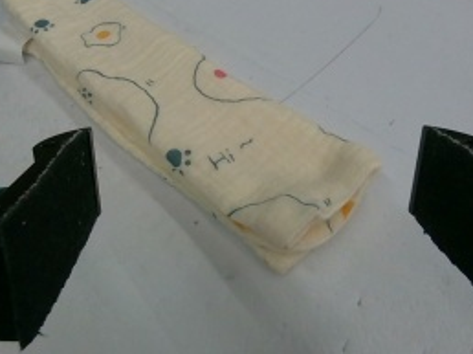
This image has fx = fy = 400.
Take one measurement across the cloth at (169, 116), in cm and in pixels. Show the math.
True size ≈ 7.0 cm
Edge pixels: (142, 159), (206, 59)
Apparent size = √((206 - 142)² + (159 - 59)²) = 119 px
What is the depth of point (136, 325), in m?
0.17
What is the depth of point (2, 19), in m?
0.34
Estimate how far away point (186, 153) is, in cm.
19.7
